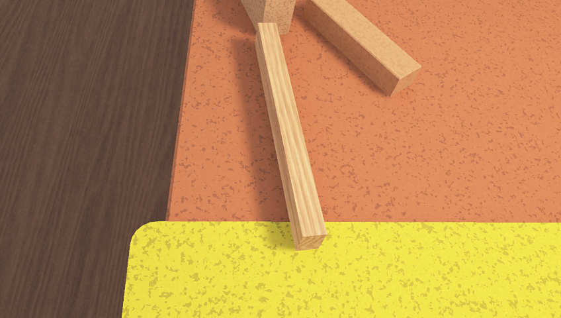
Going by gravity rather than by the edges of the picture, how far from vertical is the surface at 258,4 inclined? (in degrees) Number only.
0
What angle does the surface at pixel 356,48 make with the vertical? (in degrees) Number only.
0
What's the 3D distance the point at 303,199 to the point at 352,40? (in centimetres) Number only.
14.5
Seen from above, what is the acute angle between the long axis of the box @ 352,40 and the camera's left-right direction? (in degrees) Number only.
51
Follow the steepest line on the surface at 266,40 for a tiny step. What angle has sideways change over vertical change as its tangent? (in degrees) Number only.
90
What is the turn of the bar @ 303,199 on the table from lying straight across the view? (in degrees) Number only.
80
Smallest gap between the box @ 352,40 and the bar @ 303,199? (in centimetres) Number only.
4.4
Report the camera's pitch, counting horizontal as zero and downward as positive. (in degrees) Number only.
55
